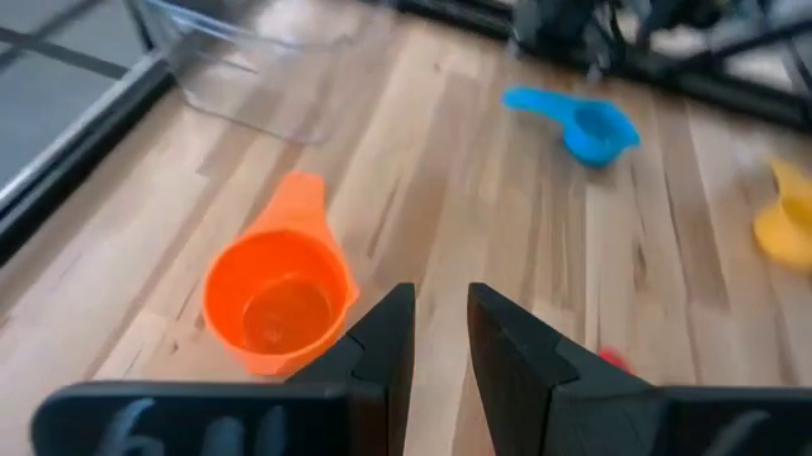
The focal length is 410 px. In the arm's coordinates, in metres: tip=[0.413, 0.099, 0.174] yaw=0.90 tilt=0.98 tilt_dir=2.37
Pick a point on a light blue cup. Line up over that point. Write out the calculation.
Light blue cup: pixel (599, 128)
Spot straight below the gripper: (385, 431)
Gap right in the image ≈ 0.209 m
Gap up in the image ≈ 0.282 m
Image right, in the arm's axes = (cos(yaw), sin(yaw)) = (cos(0.90), sin(0.90)) = (0.622, 0.783)
Image up, in the arm's axes = (-sin(yaw), cos(yaw)) = (-0.783, 0.622)
Move = gap right · image right + gap up · image up = 0.209 · (0.622, 0.783) + 0.282 · (-0.783, 0.622) = (-0.091, 0.339) m
Goal = tip + move = (0.413, 0.099) + (-0.091, 0.339) = (0.322, 0.438) m
Length of the move = √((-0.091)² + 0.339²) = 0.351 m
Lined up to begin with (within 0.02 m)? 0.351 ≥ 0.02, so no
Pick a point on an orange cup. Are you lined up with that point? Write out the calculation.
Orange cup: pixel (281, 285)
Spot straight below the gripper: (385, 431)
Gap right in the image ≈ -0.078 m
Gap up in the image ≈ 0.092 m
Image right, in the arm's axes = (cos(yaw), sin(yaw)) = (cos(0.90), sin(0.90)) = (0.622, 0.783)
Image up, in the arm's axes = (-sin(yaw), cos(yaw)) = (-0.783, 0.622)
Move = gap right · image right + gap up · image up = -0.078 · (0.622, 0.783) + 0.092 · (-0.783, 0.622) = (-0.121, -0.004) m
Goal = tip + move = (0.413, 0.099) + (-0.121, -0.004) = (0.292, 0.095) m
Length of the move = √((-0.121)² + (-0.004)²) = 0.121 m
Lined up (within 0.02 m)? 0.121 ≥ 0.02, so no
